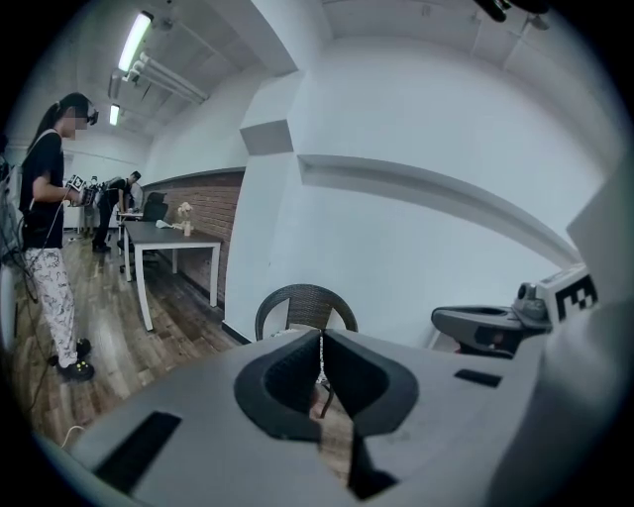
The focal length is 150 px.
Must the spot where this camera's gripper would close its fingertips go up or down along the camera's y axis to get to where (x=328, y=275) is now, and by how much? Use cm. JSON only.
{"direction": "down", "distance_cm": 9.4}

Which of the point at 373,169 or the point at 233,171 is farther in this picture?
the point at 233,171

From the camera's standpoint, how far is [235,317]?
42.51 inches

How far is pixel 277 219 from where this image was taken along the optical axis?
2.898ft

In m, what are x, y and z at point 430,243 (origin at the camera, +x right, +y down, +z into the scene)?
(0.661, -0.063, 0.767)

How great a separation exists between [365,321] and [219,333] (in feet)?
3.991

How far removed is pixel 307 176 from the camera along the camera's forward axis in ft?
3.253

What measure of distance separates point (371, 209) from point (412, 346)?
0.952 meters

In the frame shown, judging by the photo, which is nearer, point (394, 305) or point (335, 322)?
point (394, 305)

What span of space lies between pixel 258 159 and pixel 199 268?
4.789ft

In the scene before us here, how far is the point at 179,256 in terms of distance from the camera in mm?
1737

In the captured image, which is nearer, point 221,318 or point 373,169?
point 373,169

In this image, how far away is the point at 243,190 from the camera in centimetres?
97.8

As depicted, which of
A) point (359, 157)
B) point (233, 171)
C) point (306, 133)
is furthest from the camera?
point (233, 171)

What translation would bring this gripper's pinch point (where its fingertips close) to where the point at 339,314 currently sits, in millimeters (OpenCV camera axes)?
(117, 319, 762)

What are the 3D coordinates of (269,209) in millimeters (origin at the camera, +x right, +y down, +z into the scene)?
(-309, -280, 899)

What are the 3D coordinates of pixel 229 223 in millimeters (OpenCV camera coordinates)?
(-868, -296, 1311)

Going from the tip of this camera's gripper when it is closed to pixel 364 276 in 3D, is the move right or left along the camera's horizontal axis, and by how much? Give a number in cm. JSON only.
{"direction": "right", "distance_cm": 27.5}

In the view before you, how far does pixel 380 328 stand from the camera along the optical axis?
2.909 feet

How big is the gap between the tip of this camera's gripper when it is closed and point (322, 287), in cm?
86.0

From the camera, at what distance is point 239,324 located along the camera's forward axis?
107.1 centimetres

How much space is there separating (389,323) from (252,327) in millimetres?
988

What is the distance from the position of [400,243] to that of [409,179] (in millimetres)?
398

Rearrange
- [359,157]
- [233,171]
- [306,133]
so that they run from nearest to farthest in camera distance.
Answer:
[359,157] < [306,133] < [233,171]

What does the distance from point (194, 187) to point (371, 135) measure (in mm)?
2132

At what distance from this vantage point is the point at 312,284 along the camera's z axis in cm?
102.4

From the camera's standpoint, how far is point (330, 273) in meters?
0.978
